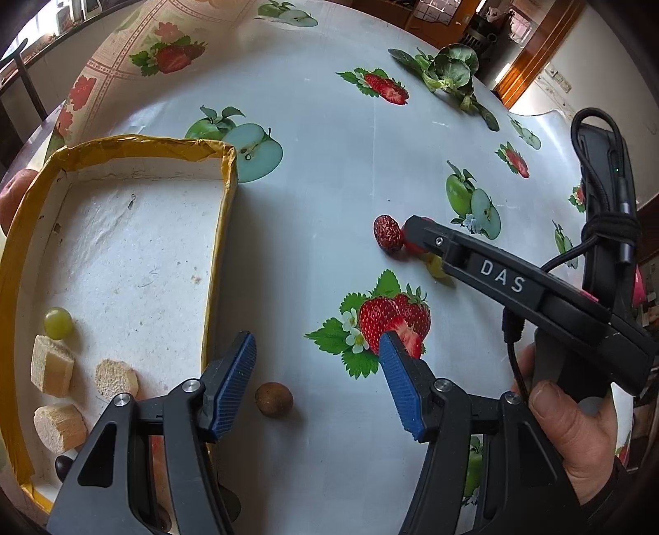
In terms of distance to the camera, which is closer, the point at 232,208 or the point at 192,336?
the point at 192,336

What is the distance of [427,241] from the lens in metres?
0.14

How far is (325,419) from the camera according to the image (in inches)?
5.50

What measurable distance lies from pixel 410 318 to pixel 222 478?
17.2 cm

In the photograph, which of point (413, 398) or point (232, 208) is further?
point (232, 208)

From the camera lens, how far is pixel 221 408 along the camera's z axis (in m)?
0.07

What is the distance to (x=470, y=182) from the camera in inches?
9.28

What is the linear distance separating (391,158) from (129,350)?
0.26 metres

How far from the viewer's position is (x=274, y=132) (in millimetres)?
195

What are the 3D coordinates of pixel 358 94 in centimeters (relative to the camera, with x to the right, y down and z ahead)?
(4.3, -18.5, 21.9)

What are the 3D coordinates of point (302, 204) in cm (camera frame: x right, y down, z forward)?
(-1.1, -5.0, 18.7)

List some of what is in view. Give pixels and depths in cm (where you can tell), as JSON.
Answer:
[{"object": "yellow-rimmed white tray", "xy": [219, 230], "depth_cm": 12.5}, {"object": "green grape", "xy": [59, 323]}, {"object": "small brown round fruit", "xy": [274, 400], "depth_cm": 12.1}, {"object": "date", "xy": [388, 233], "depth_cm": 18.0}]

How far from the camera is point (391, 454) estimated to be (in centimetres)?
13.6

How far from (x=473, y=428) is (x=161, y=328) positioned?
169 mm

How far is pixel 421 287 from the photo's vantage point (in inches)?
7.39

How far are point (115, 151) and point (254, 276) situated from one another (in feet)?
0.51

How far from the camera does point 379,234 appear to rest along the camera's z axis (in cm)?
18.3
